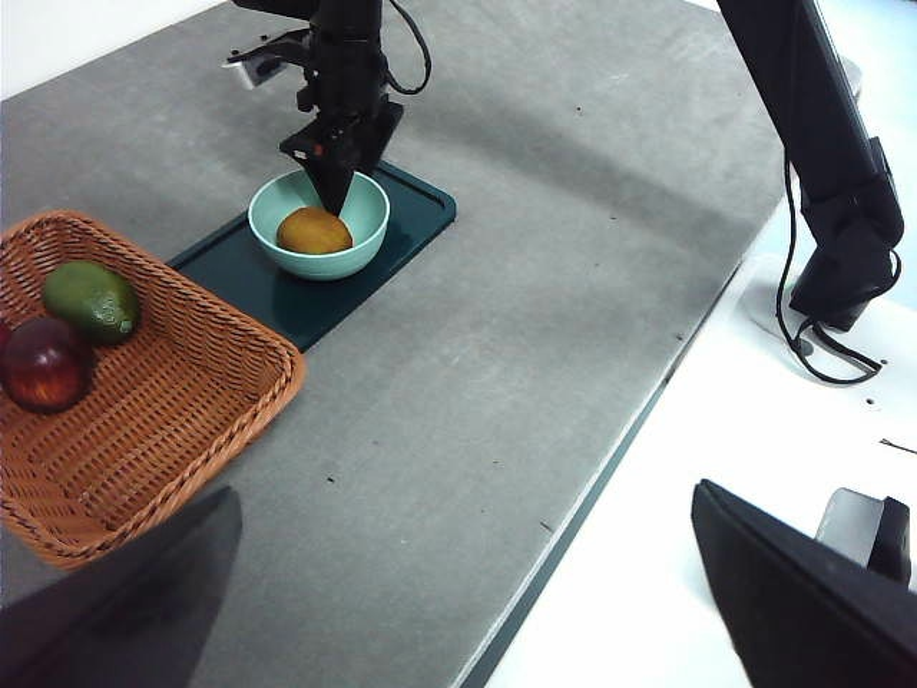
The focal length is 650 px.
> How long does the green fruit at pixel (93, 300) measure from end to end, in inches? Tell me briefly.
I'd say 3.0 in.
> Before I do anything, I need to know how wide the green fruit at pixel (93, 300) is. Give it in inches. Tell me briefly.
Around 1.9 in, I'd say.
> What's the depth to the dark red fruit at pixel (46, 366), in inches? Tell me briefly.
Looks like 17.8 in.
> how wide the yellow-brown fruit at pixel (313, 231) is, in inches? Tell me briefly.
My estimate is 2.3 in.
